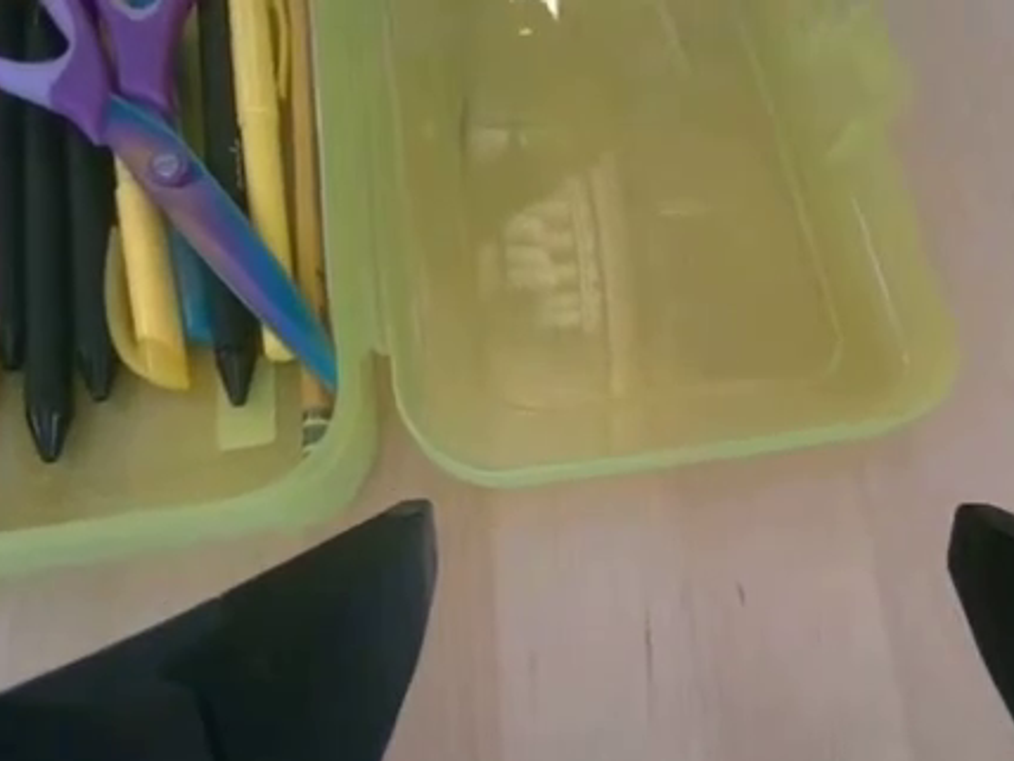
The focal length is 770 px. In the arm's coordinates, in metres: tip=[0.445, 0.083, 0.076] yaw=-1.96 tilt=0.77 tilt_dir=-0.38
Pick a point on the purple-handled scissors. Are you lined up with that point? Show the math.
Purple-handled scissors: at (114, 131)
Where the gripper would land, going straight down: (668, 635)
Offset right in the image ≈ -0.148 m
Offset up in the image ≈ 0.129 m
Image right, in the arm's axes = (cos(yaw), sin(yaw)) = (cos(-1.96), sin(-1.96)) = (-0.379, -0.925)
Image up, in the arm's axes = (-sin(yaw), cos(yaw)) = (0.925, -0.379)
Move = offset right × image right + offset up × image up = -0.148 × (-0.379, -0.925) + 0.129 × (0.925, -0.379) = (0.175, 0.088) m
Target = tip + move = (0.445, 0.083) + (0.175, 0.088) = (0.620, 0.171) m
Distance to move = √(0.175² + 0.088²) = 0.196 m
Lined up (within 0.02 m)? 0.196 ≥ 0.02, so no
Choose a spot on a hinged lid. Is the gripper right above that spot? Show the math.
Hinged lid: at (636, 226)
Where the gripper would land, going straight down: (668, 635)
Offset right in the image ≈ -0.006 m
Offset up in the image ≈ 0.113 m
Image right, in the arm's axes = (cos(yaw), sin(yaw)) = (cos(-1.96), sin(-1.96)) = (-0.379, -0.925)
Image up, in the arm's axes = (-sin(yaw), cos(yaw)) = (0.925, -0.379)
Move = offset right × image right + offset up × image up = -0.006 × (-0.379, -0.925) + 0.113 × (0.925, -0.379) = (0.107, -0.037) m
Target = tip + move = (0.445, 0.083) + (0.107, -0.037) = (0.552, 0.046) m
Distance to move = √(0.107² + (-0.037)²) = 0.113 m
Lined up (within 0.02 m)? 0.113 ≥ 0.02, so no
